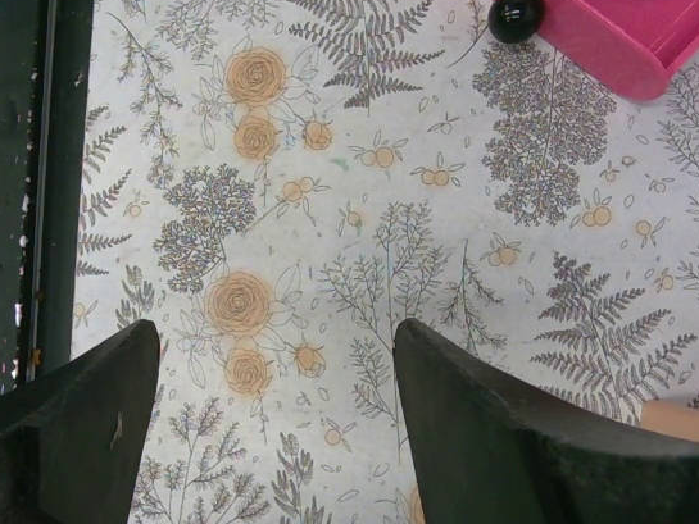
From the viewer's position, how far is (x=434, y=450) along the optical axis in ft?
0.380

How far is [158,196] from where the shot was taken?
1.133ft

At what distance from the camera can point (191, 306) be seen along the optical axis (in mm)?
338

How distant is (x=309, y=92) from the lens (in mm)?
354

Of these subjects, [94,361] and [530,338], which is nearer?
[94,361]

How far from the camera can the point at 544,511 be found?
0.068m

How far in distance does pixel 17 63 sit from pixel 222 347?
241 mm

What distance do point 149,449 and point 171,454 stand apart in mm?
14

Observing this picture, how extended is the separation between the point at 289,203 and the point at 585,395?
0.681 feet

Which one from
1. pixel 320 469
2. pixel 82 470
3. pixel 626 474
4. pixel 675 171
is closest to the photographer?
pixel 626 474

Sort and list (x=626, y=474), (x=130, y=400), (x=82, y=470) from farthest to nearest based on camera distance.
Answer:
(x=130, y=400), (x=82, y=470), (x=626, y=474)

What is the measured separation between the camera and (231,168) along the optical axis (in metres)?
0.348

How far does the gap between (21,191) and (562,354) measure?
1.165 feet

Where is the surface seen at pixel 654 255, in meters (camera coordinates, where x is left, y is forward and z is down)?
(-0.176, 0.347, -0.004)

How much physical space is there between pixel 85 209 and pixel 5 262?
0.208 ft

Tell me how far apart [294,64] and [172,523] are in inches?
11.69

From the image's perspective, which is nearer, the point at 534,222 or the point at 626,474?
the point at 626,474

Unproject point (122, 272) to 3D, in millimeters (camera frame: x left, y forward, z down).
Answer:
(146, 340, 7)

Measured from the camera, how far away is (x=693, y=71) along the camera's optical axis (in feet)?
1.179

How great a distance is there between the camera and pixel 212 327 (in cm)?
33.7

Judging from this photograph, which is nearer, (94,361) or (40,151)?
(94,361)

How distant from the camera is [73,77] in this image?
35.5 cm

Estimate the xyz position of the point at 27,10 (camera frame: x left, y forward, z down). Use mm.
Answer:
(222, 356, -174)
